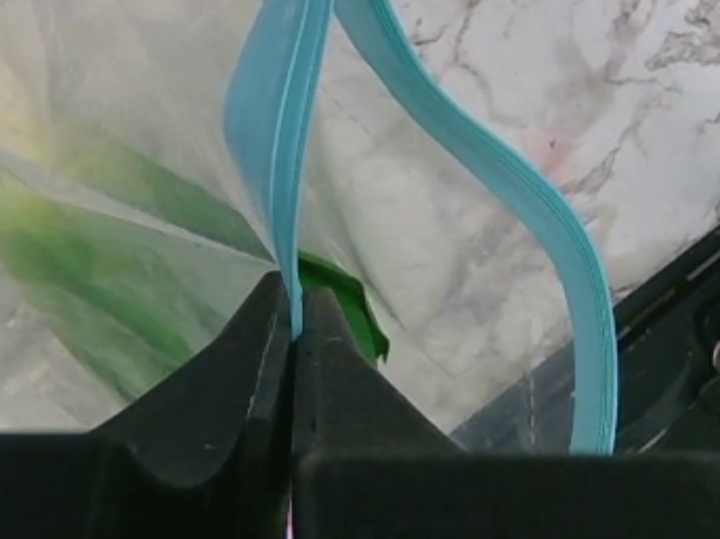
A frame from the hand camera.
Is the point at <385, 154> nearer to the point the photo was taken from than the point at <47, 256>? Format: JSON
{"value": false}
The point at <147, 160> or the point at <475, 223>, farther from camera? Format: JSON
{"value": "point at <475, 223>"}
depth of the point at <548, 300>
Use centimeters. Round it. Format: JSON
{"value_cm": 46}
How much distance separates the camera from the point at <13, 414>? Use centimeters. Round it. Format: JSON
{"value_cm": 34}
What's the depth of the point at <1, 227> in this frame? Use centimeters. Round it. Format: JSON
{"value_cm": 33}
